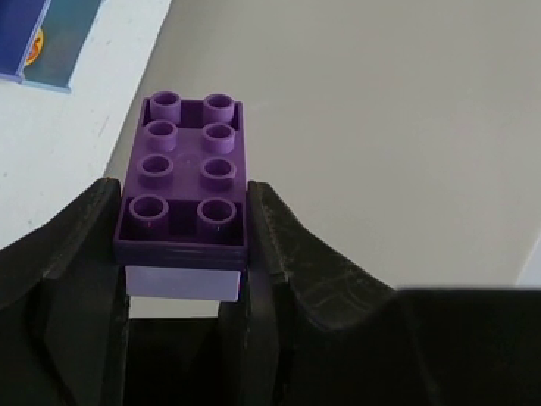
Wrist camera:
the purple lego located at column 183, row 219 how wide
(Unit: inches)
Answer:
1.2
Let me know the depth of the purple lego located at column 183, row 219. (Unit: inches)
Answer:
5.6
